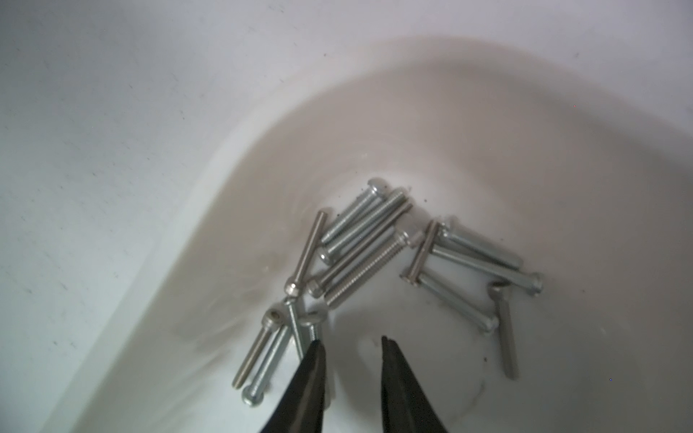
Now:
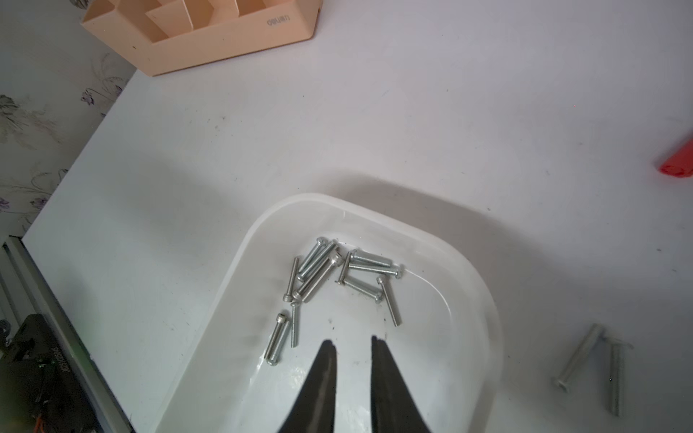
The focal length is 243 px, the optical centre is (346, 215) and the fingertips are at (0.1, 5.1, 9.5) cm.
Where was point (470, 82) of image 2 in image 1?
out of view
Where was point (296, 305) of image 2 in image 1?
[309, 303]
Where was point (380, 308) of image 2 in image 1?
[481, 339]
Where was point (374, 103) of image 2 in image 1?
out of view
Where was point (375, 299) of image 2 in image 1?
[480, 326]
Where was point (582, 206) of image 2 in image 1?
out of view
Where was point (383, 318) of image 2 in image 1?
[483, 356]
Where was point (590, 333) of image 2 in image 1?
out of view
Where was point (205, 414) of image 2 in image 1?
out of view
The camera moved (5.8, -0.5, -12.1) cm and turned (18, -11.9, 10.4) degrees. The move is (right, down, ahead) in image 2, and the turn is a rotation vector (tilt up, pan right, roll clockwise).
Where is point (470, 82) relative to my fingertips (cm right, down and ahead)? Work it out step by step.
Match in image 1: out of view, so can't triangulate
Depth ≈ 22.4 cm
Right of the camera ≈ 11.4 cm
Down from the camera ≈ -11.4 cm
From the fingertips = (right, down, depth) − fingertips = (11.4, -11.4, 22.4) − (0.1, 5.1, 9.5) = (11.3, -16.5, 12.9) cm
Between the fingers? no
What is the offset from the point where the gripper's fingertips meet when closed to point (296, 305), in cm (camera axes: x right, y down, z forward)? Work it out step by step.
Match in image 1: (309, 303)
Lens distortion: small
Without the rotation = (309, 303) rotated by (-18, 11.9, -10.4) degrees = (385, 405)
Shift in y = 405 − 305 = 100 px
Pixels from centre = 405 − 215 = 190 px
Depth = (focal length × move down − pixels from centre × move ahead) / shift = (243 × (-0.5) − 190 × (-12.1)) / 100 = (-121.5 − (-2299)) / 100 = 2177.5 / 100 = 21.8 cm
Right of the camera ≈ -4.4 cm
Down from the camera ≈ 7.5 cm
From the fingertips = (right, down, depth) − fingertips = (-4.4, 7.5, 21.8) − (0.1, 5.1, 9.5) = (-4.5, 2.4, 12.3) cm
Between the fingers? no
